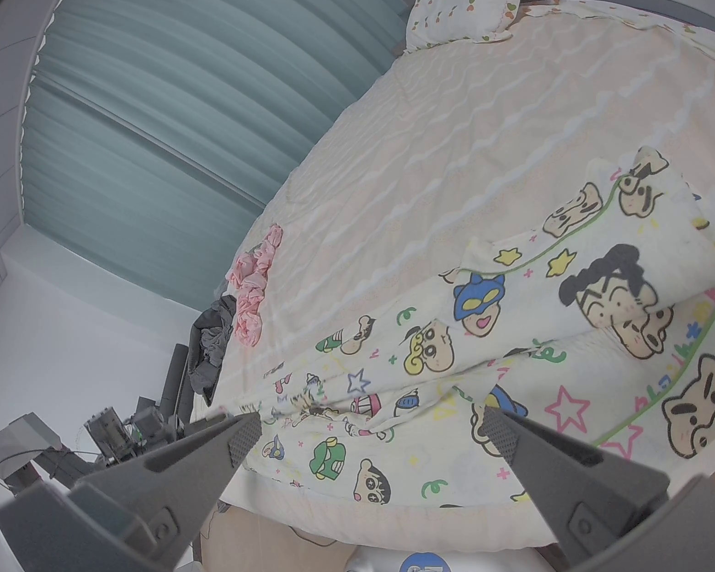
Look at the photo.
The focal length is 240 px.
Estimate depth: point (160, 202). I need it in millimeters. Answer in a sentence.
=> That's 1445 millimetres.
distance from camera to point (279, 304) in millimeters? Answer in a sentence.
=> It's about 486 millimetres away.
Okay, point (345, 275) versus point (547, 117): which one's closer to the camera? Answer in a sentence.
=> That's point (547, 117).
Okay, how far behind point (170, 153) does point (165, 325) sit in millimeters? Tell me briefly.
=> Around 808 millimetres, I think.
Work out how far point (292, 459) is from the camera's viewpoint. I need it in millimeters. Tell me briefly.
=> 237 millimetres, roughly.
